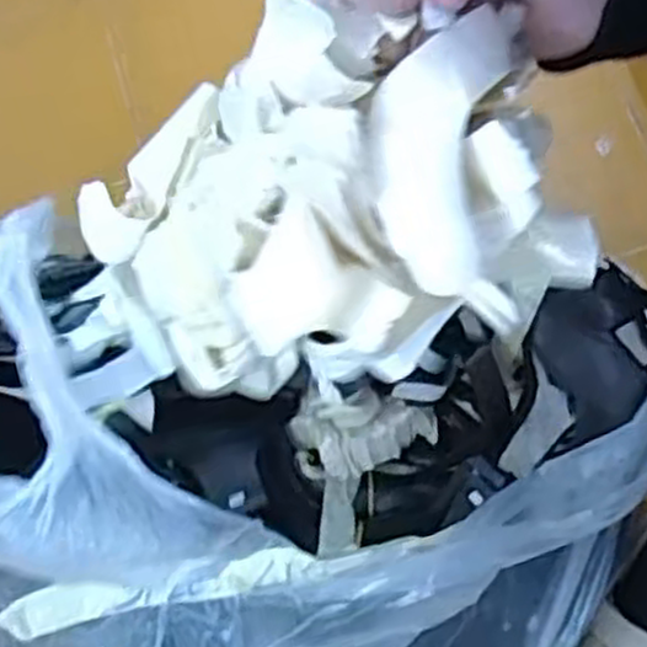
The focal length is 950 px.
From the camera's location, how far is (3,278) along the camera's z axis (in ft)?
1.189

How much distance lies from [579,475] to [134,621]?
24.7 centimetres

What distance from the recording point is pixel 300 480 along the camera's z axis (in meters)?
0.548

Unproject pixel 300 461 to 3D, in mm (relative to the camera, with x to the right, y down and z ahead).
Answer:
(-12, 81, 560)

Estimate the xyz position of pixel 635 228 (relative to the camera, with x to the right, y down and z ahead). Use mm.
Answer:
(287, -88, 846)

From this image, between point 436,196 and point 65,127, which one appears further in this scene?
point 65,127

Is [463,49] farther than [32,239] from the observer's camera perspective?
No

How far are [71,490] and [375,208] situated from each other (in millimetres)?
152

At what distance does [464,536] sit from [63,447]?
206 mm

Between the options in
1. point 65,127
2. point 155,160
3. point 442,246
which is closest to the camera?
point 442,246

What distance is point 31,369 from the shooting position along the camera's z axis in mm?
353

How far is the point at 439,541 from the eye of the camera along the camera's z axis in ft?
1.499

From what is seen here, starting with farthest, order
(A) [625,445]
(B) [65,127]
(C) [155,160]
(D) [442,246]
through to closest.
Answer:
1. (B) [65,127]
2. (A) [625,445]
3. (C) [155,160]
4. (D) [442,246]

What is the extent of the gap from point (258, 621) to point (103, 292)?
0.517ft

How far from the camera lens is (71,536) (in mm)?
347

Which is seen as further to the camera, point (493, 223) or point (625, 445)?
point (625, 445)

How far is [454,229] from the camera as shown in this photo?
0.935ft

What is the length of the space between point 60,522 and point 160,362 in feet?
0.308

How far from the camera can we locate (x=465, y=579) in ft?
1.433

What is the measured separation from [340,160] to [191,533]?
0.500 feet

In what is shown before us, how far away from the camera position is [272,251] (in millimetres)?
307

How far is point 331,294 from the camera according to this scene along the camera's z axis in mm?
316

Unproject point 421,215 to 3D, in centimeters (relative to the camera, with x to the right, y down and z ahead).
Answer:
(3.0, -3.3, 28.6)
